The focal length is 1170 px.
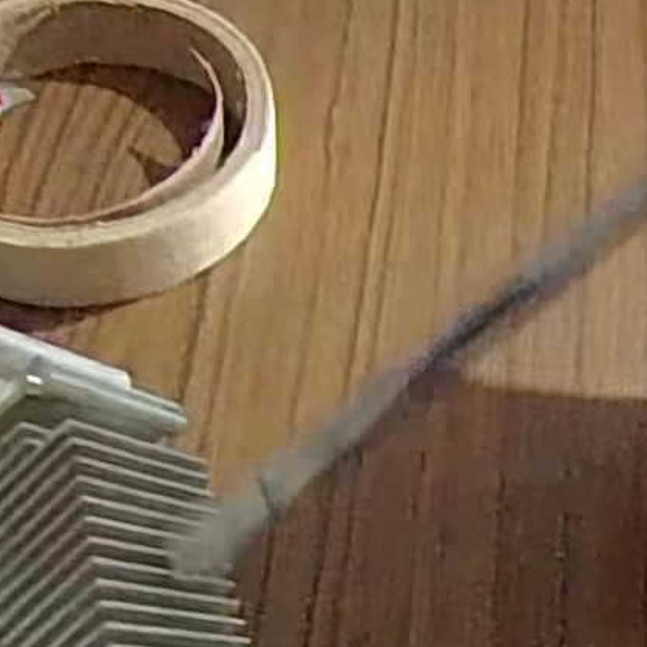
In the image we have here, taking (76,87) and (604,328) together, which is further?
(76,87)

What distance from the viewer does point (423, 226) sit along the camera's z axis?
11.04 inches

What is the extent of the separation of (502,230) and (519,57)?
0.064 metres

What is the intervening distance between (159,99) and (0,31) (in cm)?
4.4

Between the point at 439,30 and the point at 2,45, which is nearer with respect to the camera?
the point at 2,45

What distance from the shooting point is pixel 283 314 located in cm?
26.1

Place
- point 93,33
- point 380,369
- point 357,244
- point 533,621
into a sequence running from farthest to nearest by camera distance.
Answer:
point 93,33 → point 357,244 → point 380,369 → point 533,621

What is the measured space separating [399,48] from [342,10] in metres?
0.024

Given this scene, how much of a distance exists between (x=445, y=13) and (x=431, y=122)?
47 mm

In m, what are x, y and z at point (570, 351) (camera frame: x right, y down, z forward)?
(0.054, 0.006, 0.254)

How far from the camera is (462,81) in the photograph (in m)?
0.314

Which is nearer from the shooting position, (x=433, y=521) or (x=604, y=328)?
(x=433, y=521)

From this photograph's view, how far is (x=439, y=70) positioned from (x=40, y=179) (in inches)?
4.30

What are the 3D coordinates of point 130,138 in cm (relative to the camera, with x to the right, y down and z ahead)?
(-4.9, -4.7, 29.7)

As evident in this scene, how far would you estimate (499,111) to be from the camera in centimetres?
30.8

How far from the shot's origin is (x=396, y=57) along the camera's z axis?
0.319m

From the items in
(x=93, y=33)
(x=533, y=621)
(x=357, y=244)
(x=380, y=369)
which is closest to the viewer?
(x=533, y=621)

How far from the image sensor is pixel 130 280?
258 mm

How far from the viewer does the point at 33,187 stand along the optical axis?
11.30 inches

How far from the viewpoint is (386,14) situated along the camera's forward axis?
33.1 cm

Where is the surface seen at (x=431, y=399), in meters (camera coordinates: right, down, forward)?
(0.023, 0.016, 0.244)

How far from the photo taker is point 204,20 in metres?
0.293
